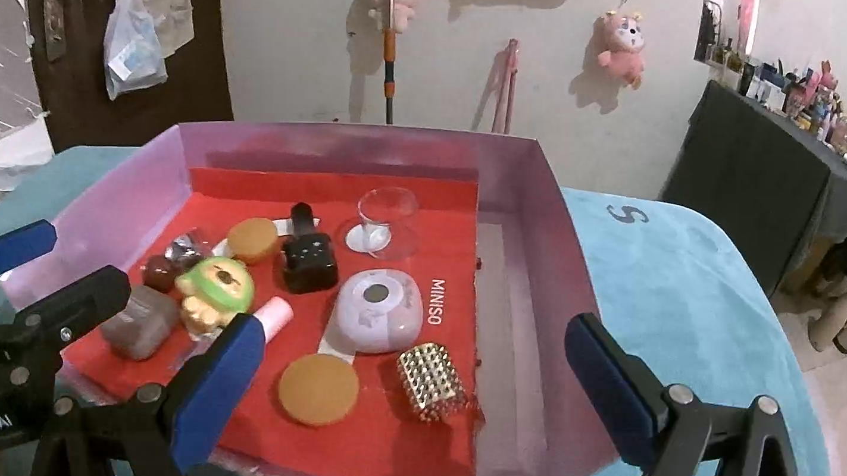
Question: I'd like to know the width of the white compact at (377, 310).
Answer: Somewhere near 4.6 centimetres.

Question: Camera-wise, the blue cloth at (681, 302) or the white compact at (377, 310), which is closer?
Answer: The white compact, it seems.

